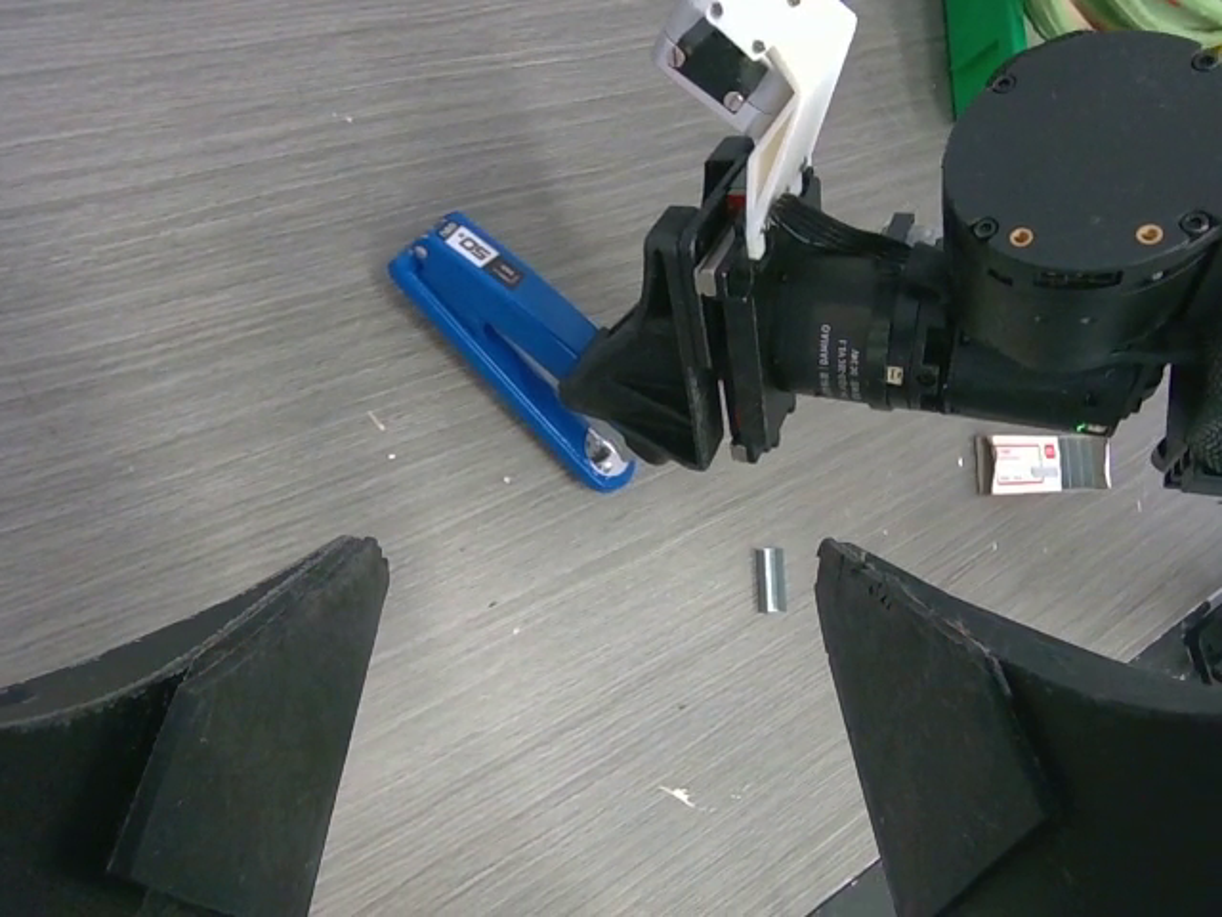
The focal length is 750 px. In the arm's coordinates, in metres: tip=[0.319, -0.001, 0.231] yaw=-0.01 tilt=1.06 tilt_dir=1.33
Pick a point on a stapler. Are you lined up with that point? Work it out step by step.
Stapler: at (501, 342)
Spot straight below the gripper: (425, 559)
Offset right in the image ~ 0.027 m
Offset up in the image ~ 0.099 m
Image right, in the arm's axes = (cos(yaw), sin(yaw)) = (cos(-0.01), sin(-0.01)) = (1.000, -0.010)
Image up, in the arm's axes = (-sin(yaw), cos(yaw)) = (0.010, 1.000)
Move = offset right * image right + offset up * image up = 0.027 * (1.000, -0.010) + 0.099 * (0.010, 1.000) = (0.028, 0.099) m
New position = tip + move = (0.319, -0.001) + (0.028, 0.099) = (0.347, 0.098) m
Distance to move = sqrt(0.028**2 + 0.099**2) = 0.103 m
Lined up (within 0.02 m)? 0.103 >= 0.02, so no
